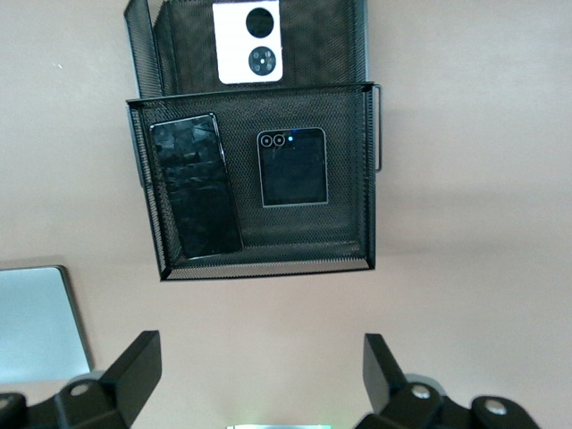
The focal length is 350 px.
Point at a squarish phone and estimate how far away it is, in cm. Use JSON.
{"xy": [292, 166], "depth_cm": 37.3}
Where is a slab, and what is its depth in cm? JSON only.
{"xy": [195, 187], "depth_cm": 38.2}
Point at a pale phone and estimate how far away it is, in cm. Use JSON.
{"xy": [248, 42], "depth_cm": 39.0}
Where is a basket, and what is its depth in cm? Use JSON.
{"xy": [260, 94], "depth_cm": 35.6}
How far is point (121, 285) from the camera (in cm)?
56.7
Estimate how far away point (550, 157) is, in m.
0.50
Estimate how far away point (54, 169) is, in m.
0.52
